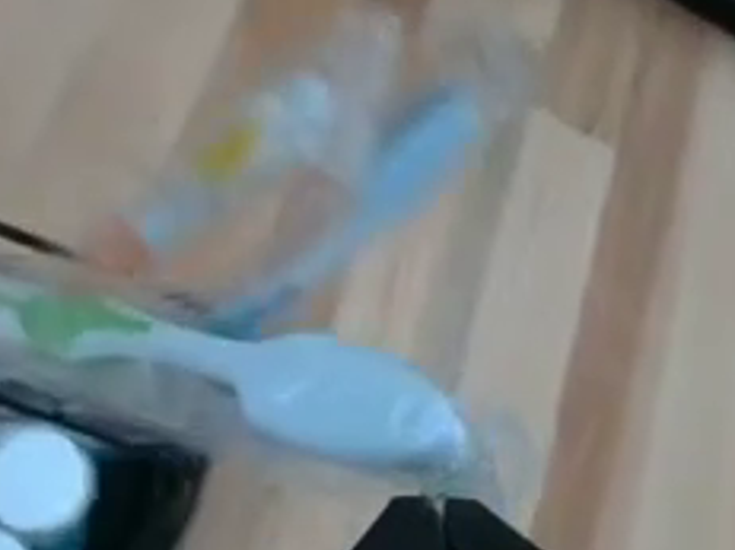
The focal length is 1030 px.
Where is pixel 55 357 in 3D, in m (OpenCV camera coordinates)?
(-0.069, 0.018, 0.223)

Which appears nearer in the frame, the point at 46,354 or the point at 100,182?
the point at 46,354

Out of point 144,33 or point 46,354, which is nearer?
point 46,354

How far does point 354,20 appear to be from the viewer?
443 mm

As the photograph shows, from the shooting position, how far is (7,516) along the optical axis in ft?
0.691

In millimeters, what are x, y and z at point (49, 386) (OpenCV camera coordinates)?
(-71, 25, 225)

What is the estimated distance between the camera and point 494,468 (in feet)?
1.260

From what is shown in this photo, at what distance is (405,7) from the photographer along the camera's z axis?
457 mm

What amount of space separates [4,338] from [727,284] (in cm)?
34.7

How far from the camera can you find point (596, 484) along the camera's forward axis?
1.309 feet

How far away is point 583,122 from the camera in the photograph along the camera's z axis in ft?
1.554

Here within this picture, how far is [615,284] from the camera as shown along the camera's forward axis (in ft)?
1.457

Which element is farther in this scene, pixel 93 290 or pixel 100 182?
pixel 100 182

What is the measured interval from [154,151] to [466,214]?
12.8 centimetres

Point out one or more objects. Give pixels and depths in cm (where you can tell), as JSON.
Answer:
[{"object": "holder", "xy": [4, 535], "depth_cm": 21.0}, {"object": "green-and-white wrapped toothbrush", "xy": [227, 367]}]

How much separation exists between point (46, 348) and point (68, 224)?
0.140 m

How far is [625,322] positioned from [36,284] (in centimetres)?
27.7

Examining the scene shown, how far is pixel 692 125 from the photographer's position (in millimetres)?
502
